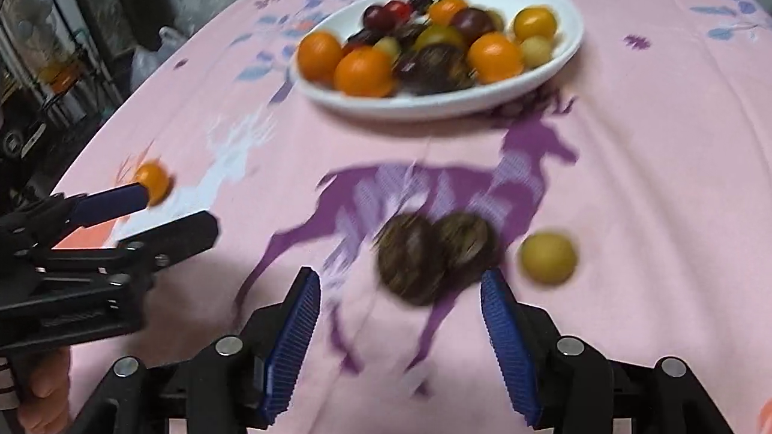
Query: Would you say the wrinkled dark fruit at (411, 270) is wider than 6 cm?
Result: no
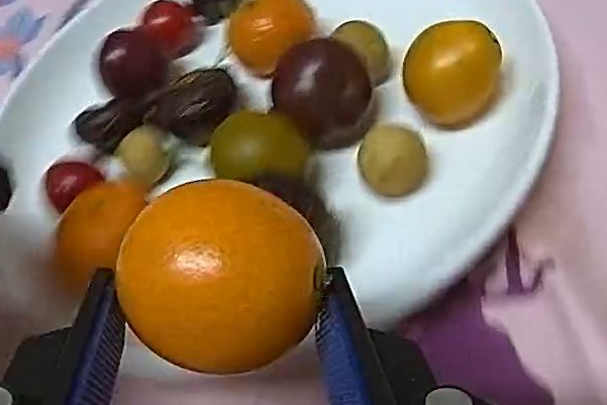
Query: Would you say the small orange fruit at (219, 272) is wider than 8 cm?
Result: no
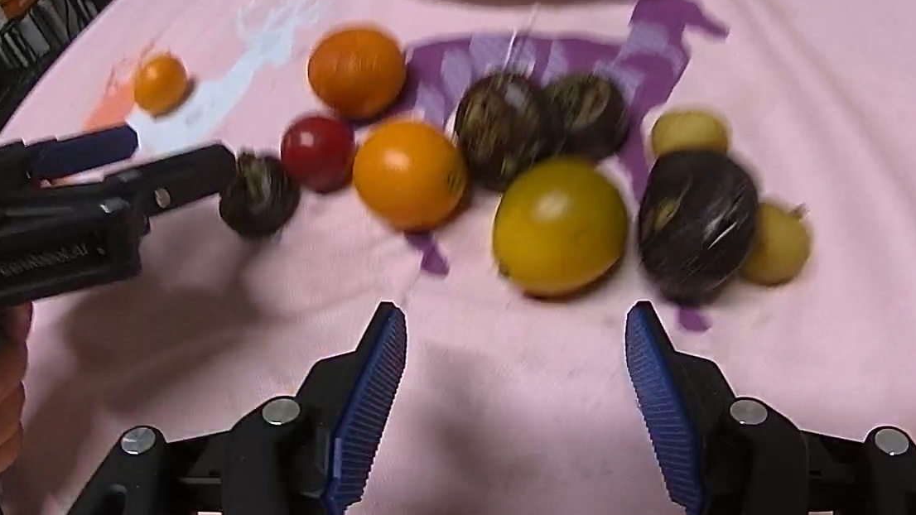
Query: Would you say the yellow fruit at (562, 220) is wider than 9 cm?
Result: no
